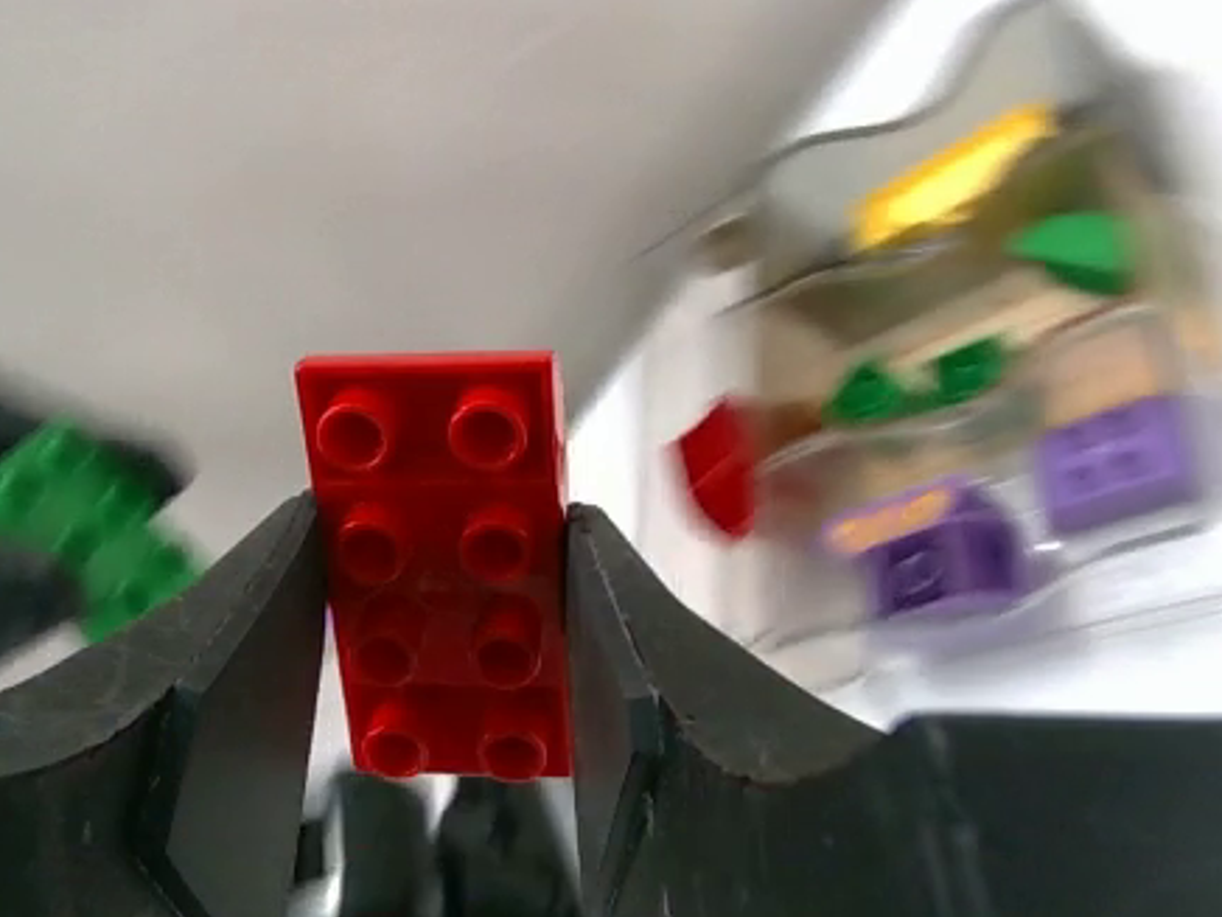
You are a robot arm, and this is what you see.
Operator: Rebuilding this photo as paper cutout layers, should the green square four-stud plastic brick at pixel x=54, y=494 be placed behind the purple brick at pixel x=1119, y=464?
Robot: no
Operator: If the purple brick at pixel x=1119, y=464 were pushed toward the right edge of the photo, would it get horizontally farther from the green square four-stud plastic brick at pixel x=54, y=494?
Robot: yes
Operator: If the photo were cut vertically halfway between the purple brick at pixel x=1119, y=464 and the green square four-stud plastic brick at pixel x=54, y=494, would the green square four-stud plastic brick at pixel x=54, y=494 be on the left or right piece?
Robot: left
